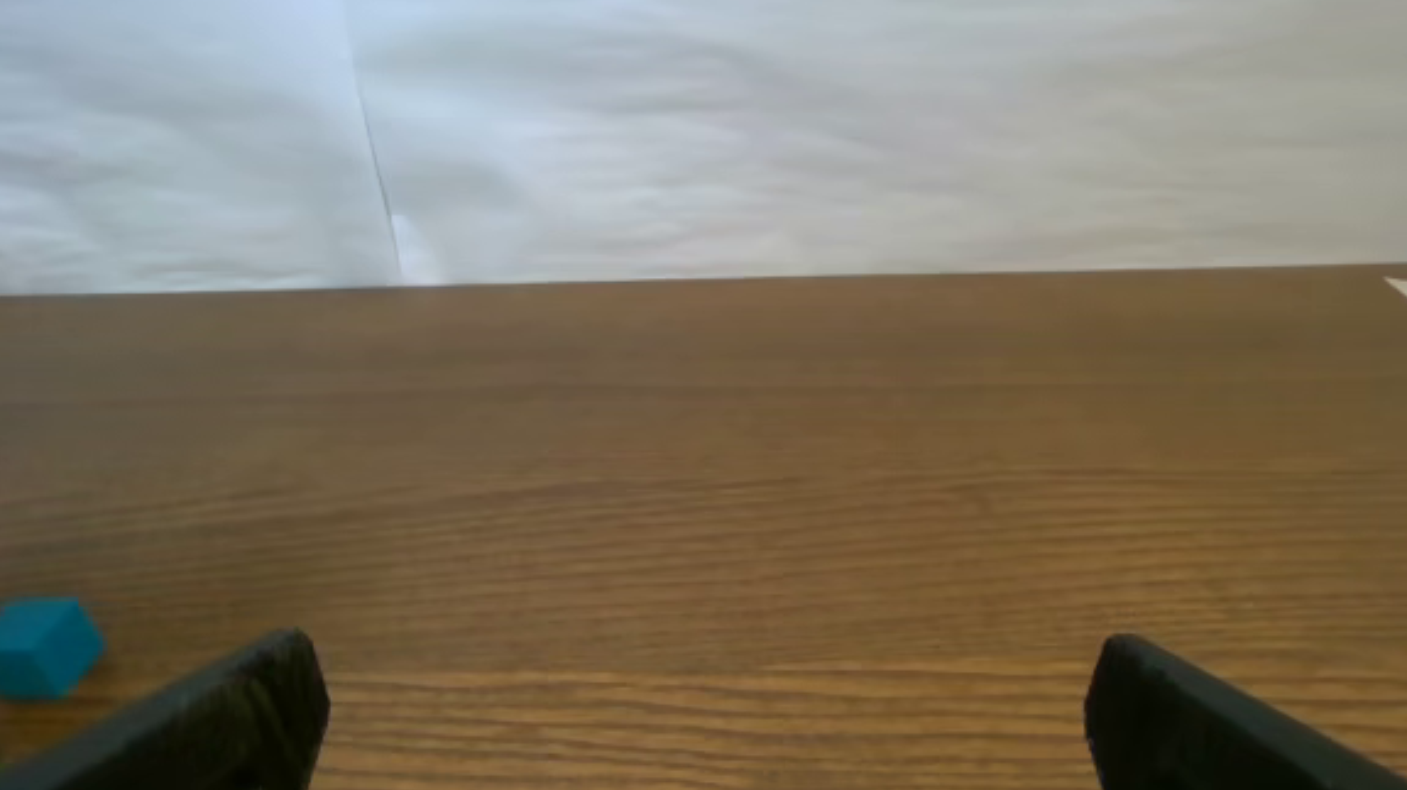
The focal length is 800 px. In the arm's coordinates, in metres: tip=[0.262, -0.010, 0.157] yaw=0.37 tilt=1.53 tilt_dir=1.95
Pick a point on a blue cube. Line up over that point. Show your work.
Blue cube: at (33, 642)
Going straight down, the gripper lands: below the image
Error right in the image: about -0.256 m
Error up in the image: about 0.138 m
Image right, in the arm's axes = (cos(yaw), sin(yaw)) = (cos(0.37), sin(0.37)) = (0.932, 0.362)
Image up, in the arm's axes = (-sin(yaw), cos(yaw)) = (-0.362, 0.932)
Move = error right * image right + error up * image up = -0.256 * (0.932, 0.362) + 0.138 * (-0.362, 0.932) = (-0.289, 0.036) m
New position = tip + move = (0.262, -0.010) + (-0.289, 0.036) = (-0.027, 0.026) m
Distance to move = sqrt((-0.289)^2 + 0.036^2) = 0.291 m
Already lined up (within 0.02 m)? 0.291 >= 0.02, so no
